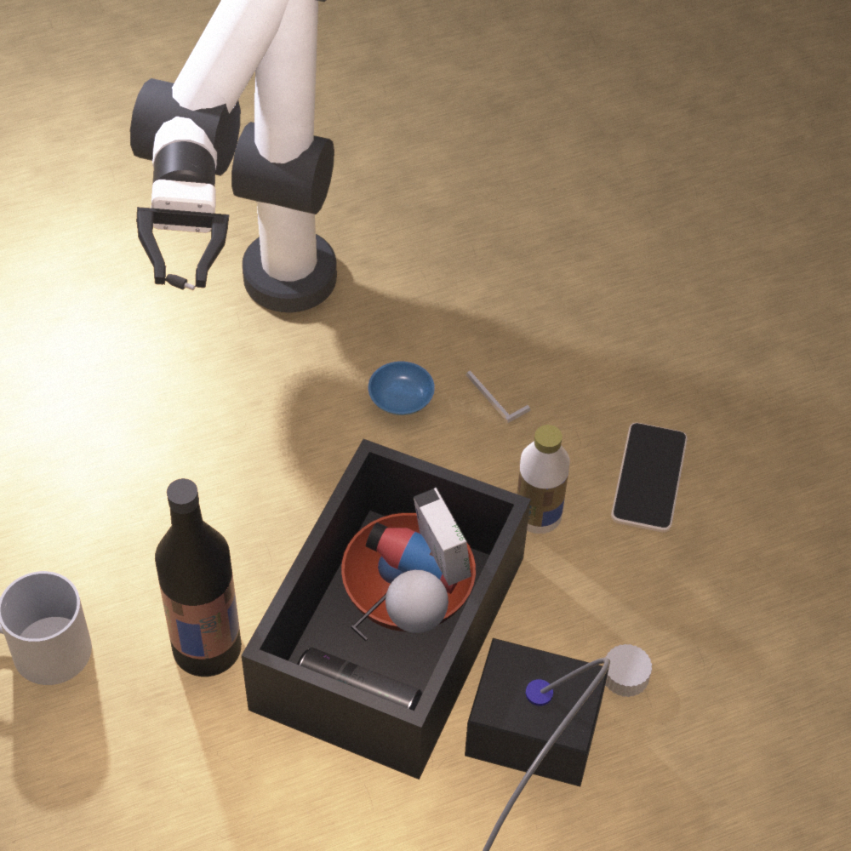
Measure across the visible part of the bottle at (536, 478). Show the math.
True size ≈ 5.3 cm
Endpoints: (519, 476), (566, 482)
Size in pixels = sqrt((566 - 519)^2 + (482 - 476)^2) = 47 px
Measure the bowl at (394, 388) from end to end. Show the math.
True size ≈ 8.0 cm
Endpoints: (368, 388), (434, 388)
Size in pixels = 434 - 368 = 66 px
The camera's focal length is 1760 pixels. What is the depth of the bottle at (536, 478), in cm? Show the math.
Distance = focal length * true size / size in pixels = 1760 * 5.3 / 47 = 198.5 cm
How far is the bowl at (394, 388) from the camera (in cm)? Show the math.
Distance = focal length * true size / size in pixels = 1760 * 8.0 / 66 = 213.3 cm
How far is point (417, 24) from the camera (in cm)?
255.5
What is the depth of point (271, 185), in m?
2.062
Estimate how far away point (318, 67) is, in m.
2.495
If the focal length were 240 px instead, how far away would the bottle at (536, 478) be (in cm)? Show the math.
Distance = focal length * true size / size in pixels = 240 * 5.3 / 47 = 27.1 cm
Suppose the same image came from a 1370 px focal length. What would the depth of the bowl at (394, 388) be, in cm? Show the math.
Distance = focal length * true size / size in pixels = 1370 * 8.0 / 66 = 166.1 cm
